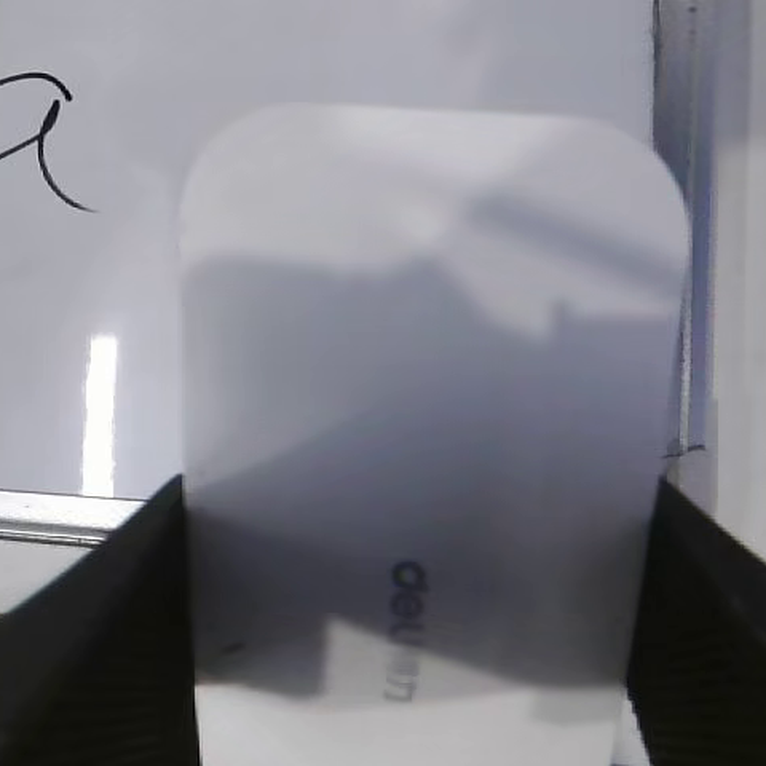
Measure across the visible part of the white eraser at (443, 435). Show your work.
Physical size ≈ 6.2 cm
Edges: (187, 435), (666, 435)
Size in pixels = 666 - 187 = 479 px
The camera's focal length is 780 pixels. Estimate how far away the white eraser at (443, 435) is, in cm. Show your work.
Distance = focal length · physical size / size in pixels = 780 · 6.2 / 479 = 10.1 cm
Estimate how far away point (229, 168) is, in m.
0.094
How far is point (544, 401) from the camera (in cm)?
9.9
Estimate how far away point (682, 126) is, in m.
0.253
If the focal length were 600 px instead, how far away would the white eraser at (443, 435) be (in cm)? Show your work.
Distance = focal length · physical size / size in pixels = 600 · 6.2 / 479 = 7.8 cm
